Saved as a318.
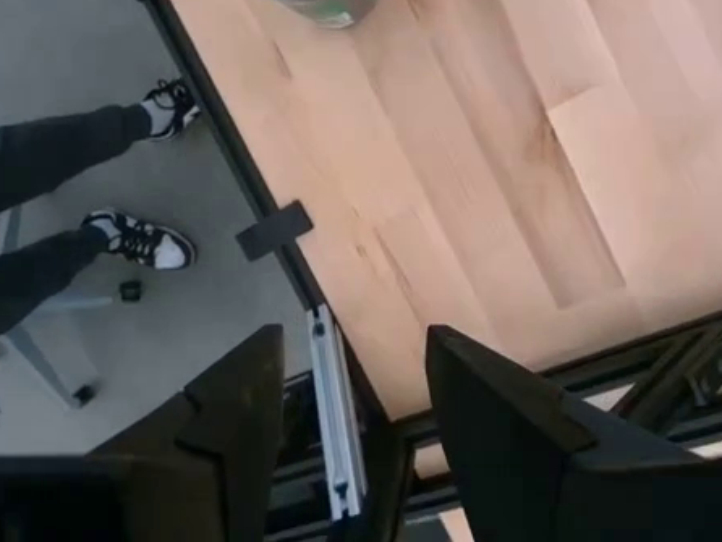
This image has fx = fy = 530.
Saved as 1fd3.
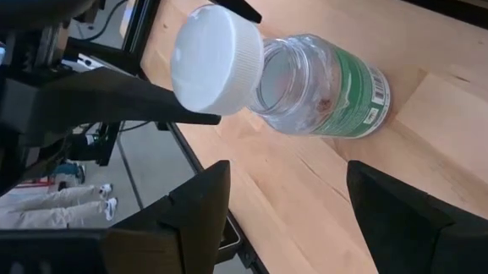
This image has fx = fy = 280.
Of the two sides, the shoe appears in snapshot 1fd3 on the left.
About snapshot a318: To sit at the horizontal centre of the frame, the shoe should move right.
